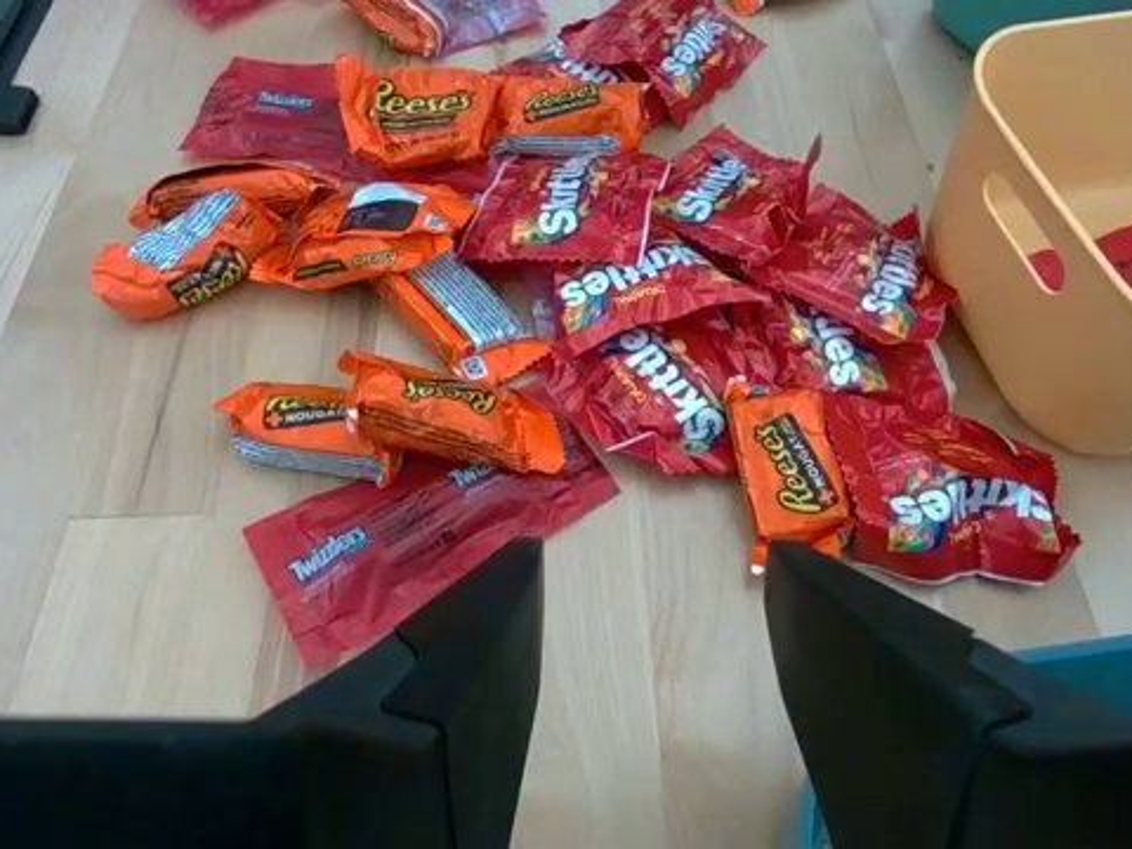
### If the photo is rotated 180 degrees, on which side of the orange candy seen at (428, 413) does the reddish packet seen at (951, 484) appear, left or right?
Left.

### In a horizontally flipped copy of this image, which side of the reddish packet seen at (951, 484) would the orange candy seen at (428, 413) be on, left or right?
Right.

